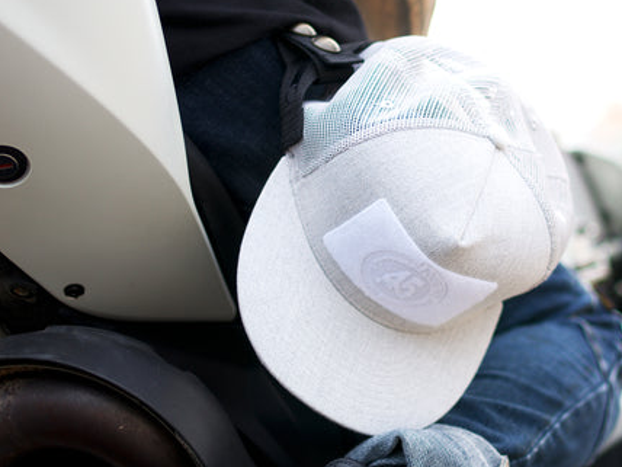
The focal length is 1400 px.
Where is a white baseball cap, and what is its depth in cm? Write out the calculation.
Position in the image: (400, 237)
Edges: (316, 409), (481, 66)
Size in the image = √((481 - 316)² + (409 - 66)²) = 381 px
True size ≈ 26.5 cm
Depth = focal length × true size / size in the image = 1400 × 26.5 / 381 = 97.4 cm
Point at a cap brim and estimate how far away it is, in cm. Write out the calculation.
Position in the image: (342, 333)
Edges: (243, 252), (443, 412)
Size in the image = √((443 - 243)² + (412 - 252)²) = 256 px
True size ≈ 17.8 cm
Depth = focal length × true size / size in the image = 1400 × 17.8 / 256 = 97.3 cm
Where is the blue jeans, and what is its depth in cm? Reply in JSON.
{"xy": [518, 368], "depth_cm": 110.0}
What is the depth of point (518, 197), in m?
1.006
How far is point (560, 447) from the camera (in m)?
1.088
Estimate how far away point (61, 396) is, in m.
0.869
